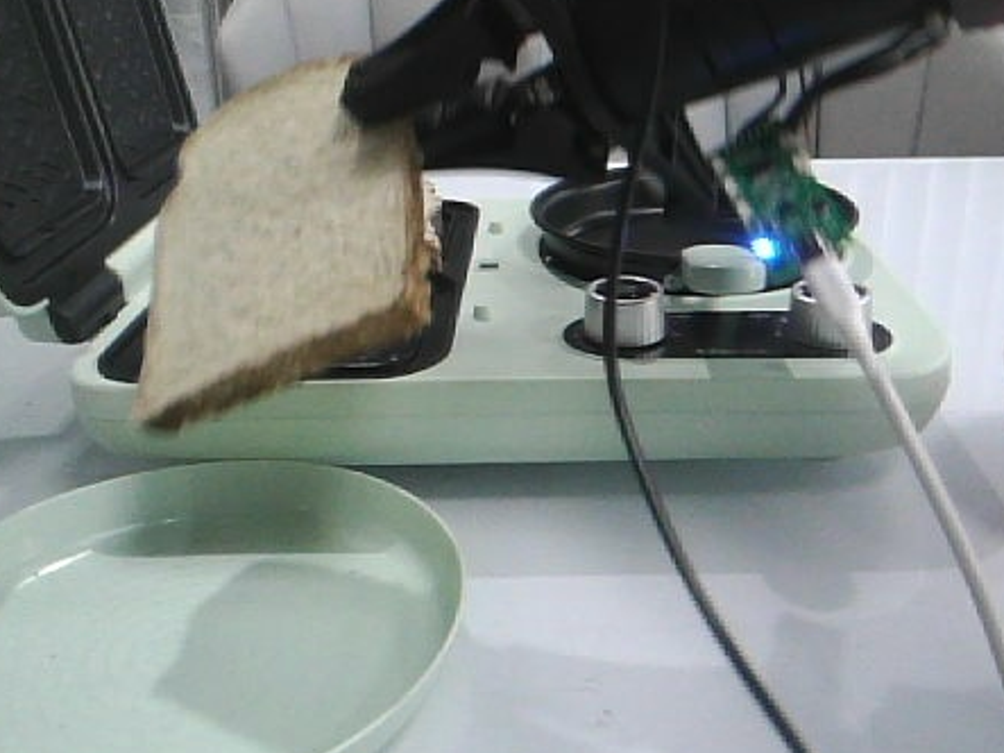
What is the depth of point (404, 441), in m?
0.430
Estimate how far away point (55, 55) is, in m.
0.487
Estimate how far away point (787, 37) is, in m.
0.294
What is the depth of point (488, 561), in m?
0.423
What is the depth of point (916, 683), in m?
0.356
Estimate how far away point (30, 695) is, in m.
0.338
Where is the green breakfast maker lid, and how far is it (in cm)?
(26, 80), 46.6 cm
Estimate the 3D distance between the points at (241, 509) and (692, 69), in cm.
24.8
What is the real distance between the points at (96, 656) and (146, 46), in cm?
37.5
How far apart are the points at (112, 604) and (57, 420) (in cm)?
18.1
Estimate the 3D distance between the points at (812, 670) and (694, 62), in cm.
19.5
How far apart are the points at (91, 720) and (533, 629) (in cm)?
14.0
